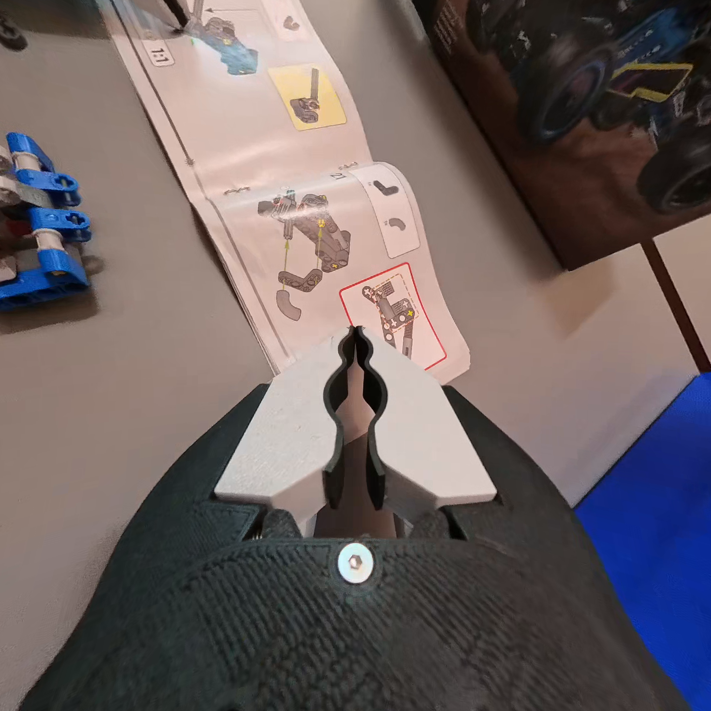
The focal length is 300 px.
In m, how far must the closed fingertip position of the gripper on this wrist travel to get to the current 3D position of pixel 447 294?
0.06

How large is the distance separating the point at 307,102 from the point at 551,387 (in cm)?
22.4

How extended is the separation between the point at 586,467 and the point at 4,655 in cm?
28.8

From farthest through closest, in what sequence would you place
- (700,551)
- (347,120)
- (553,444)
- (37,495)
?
(553,444) > (347,120) > (700,551) > (37,495)

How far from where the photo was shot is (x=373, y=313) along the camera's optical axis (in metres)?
0.16

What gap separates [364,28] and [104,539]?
0.978 feet

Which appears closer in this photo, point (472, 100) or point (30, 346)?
point (30, 346)

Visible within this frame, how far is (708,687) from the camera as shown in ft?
0.30

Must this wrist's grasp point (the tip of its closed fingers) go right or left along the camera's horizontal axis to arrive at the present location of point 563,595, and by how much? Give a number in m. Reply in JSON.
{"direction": "right", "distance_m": 0.034}

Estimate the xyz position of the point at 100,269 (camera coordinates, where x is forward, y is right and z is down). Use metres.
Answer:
(0.124, -0.106, -0.036)

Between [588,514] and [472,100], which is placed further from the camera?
[472,100]

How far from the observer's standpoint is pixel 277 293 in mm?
144

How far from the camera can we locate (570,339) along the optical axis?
0.688 ft

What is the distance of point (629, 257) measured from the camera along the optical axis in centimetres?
24.5

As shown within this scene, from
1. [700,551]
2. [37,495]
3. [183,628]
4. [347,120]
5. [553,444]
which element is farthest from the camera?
[553,444]

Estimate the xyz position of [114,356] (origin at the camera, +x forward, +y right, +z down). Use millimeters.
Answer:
(121, -98, 0)

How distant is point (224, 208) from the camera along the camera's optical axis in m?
0.14

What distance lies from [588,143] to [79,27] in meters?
0.26

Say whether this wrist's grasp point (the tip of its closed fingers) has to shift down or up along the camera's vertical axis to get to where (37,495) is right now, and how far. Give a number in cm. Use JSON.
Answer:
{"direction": "down", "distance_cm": 6.5}

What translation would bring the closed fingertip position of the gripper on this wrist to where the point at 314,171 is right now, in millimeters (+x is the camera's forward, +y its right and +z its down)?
(5, -22, -83)

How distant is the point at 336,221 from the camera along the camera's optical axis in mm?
151

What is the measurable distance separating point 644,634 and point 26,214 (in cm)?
26.7

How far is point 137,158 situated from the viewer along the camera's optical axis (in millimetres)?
134

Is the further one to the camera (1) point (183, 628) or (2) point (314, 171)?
(2) point (314, 171)

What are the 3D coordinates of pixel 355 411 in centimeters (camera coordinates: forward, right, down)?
(15.1, 0.0, 2.9)

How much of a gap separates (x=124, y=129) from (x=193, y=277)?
73mm

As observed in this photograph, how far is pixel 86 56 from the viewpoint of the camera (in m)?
0.13
